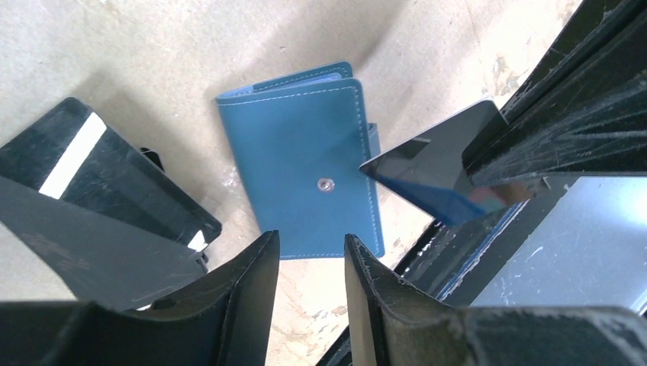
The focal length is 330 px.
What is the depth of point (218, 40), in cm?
16.3
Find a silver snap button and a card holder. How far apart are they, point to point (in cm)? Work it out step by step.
Silver snap button: at (324, 183), depth ≈ 17.1 cm
Card holder: at (302, 136), depth ≈ 15.9 cm
Gap in the image plane ≈ 2.5 cm
Depth gap = 17.1 - 15.9 = 1.2 cm
Straight-line distance = √(gap in the image plane² + depth gap²) = √(2.5² + 1.2²) = 2.8 cm
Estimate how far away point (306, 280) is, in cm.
24.7
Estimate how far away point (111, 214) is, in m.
0.145
